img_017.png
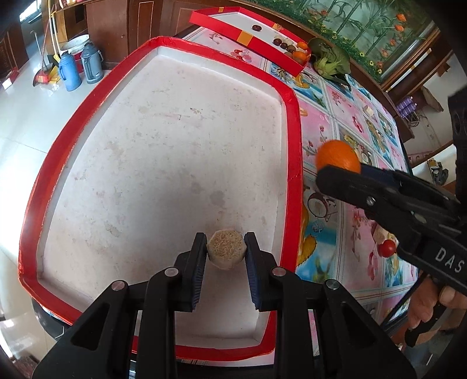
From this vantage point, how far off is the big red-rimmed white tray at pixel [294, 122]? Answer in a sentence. The photo places the big red-rimmed white tray at pixel [294, 122] at a depth of 19.1 centimetres.
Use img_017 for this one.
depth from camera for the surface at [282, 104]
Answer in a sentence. The distance between the lens and the surface at [282, 104] is 22.0 centimetres.
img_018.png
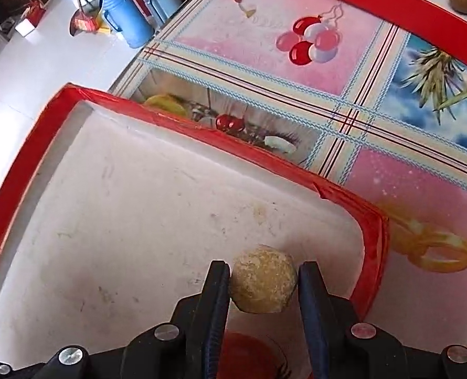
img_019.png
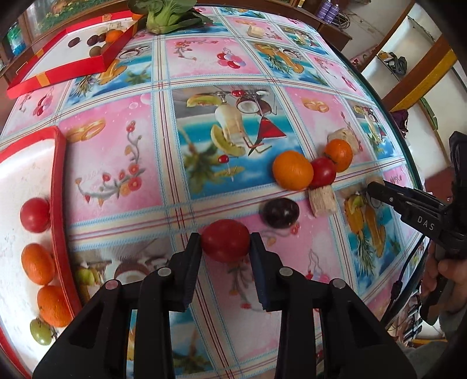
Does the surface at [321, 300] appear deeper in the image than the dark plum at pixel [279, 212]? no
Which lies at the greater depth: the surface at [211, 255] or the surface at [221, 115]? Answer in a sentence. Of the two, the surface at [211, 255] and the surface at [221, 115], the farther is the surface at [221, 115].
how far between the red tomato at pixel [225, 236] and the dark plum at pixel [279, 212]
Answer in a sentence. The real-world distance between the red tomato at pixel [225, 236] and the dark plum at pixel [279, 212] is approximately 4.5 centimetres.
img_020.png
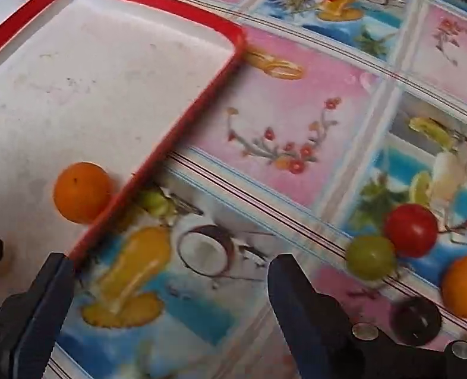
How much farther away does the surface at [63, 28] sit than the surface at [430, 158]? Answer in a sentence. How much farther the surface at [63, 28] is than the surface at [430, 158] from the camera: 6.0 centimetres.
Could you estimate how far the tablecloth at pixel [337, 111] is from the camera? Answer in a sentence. The range from the camera to the tablecloth at pixel [337, 111] is 24.5 centimetres.
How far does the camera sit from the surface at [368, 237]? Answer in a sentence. The distance from the camera to the surface at [368, 237] is 18.4 centimetres.
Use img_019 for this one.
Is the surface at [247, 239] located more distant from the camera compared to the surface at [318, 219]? no
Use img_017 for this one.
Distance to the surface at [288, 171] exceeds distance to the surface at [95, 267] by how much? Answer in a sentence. The surface at [288, 171] is farther from the camera than the surface at [95, 267] by 7.3 centimetres.
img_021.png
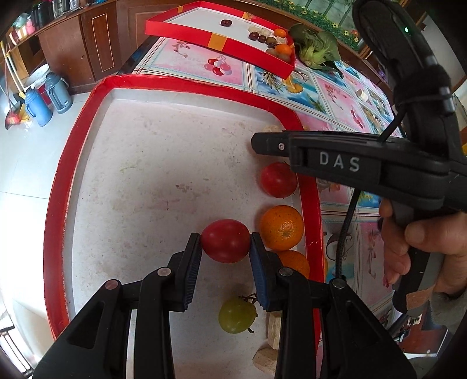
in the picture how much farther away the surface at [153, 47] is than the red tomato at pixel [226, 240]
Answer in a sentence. From the viewpoint, the surface at [153, 47] is farther than the red tomato at pixel [226, 240] by approximately 8.5 centimetres.
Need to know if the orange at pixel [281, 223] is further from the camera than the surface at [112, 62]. no
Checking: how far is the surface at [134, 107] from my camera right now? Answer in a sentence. The distance from the camera to the surface at [134, 107] is 14.4 centimetres.
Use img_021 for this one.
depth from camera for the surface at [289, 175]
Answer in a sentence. The surface at [289, 175] appears at a camera distance of 13.9 centimetres.
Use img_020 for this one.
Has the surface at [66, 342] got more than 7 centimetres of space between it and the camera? yes
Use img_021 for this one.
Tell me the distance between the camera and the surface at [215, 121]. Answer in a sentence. The z-distance from the camera to the surface at [215, 121] is 16.6 centimetres.
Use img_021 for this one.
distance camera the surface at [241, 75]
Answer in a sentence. The distance between the lens and the surface at [241, 75] is 21.6 centimetres.
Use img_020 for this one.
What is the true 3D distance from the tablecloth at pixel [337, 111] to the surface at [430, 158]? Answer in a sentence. The 3D distance between the tablecloth at pixel [337, 111] and the surface at [430, 158] comes to 7.4 centimetres.
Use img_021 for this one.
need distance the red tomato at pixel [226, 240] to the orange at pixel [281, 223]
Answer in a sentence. The distance separating the red tomato at pixel [226, 240] and the orange at pixel [281, 223] is roughly 4.4 centimetres.
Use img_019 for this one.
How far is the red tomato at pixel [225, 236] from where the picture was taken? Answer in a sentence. The depth of the red tomato at pixel [225, 236] is 10.6 centimetres.
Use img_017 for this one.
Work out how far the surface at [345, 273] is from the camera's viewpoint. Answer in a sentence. The surface at [345, 273] has a depth from the camera of 16.8 centimetres.
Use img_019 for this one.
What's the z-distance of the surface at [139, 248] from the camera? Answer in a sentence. The estimated depth of the surface at [139, 248] from the camera is 11.9 centimetres.
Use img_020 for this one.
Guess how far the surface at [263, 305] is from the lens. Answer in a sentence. The z-distance from the camera to the surface at [263, 305] is 18.9 centimetres.
